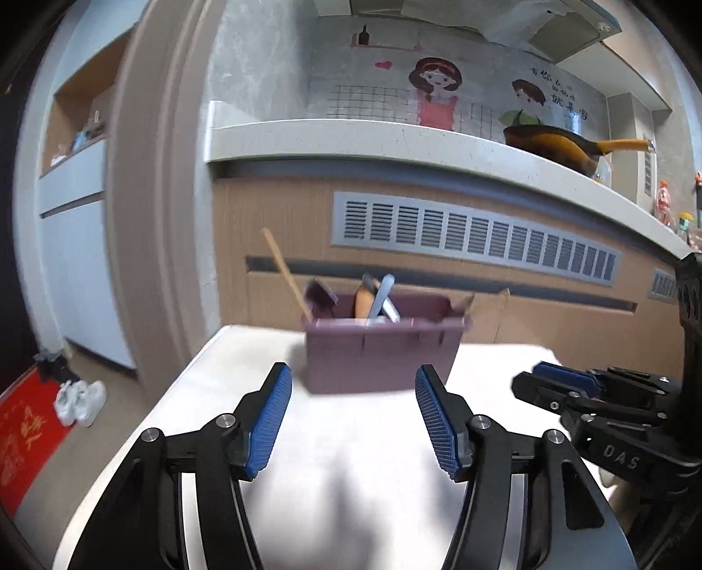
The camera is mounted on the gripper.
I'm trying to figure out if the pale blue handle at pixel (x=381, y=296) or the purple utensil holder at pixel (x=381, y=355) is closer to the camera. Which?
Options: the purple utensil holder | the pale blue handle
the purple utensil holder
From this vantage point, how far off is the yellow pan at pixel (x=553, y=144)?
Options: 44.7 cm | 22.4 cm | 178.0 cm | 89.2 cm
44.7 cm
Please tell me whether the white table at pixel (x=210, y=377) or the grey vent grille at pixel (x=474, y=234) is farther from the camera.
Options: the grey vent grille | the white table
the grey vent grille
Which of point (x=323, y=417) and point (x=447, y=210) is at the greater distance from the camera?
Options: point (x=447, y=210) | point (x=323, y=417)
point (x=447, y=210)
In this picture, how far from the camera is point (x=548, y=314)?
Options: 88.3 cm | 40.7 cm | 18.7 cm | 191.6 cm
40.7 cm
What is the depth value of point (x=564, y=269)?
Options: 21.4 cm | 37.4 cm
37.4 cm
